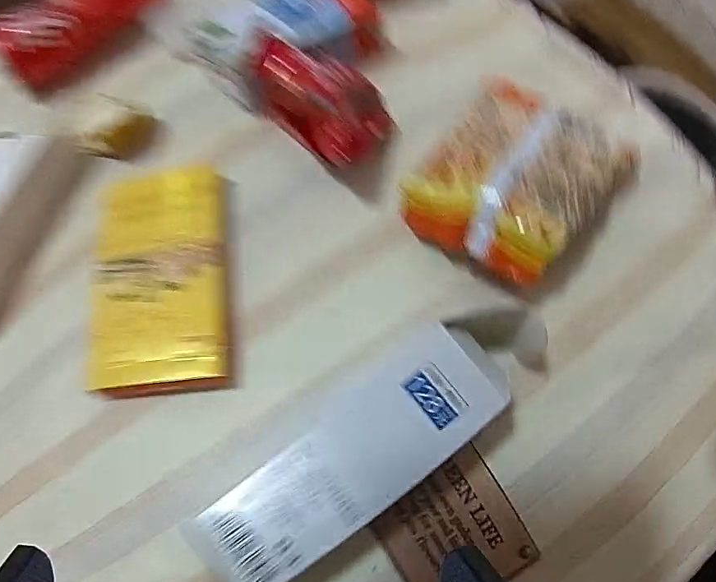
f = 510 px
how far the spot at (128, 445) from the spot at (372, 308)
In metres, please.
roughly 0.09 m
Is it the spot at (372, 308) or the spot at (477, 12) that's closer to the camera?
the spot at (372, 308)
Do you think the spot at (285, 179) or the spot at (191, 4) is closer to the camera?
the spot at (285, 179)
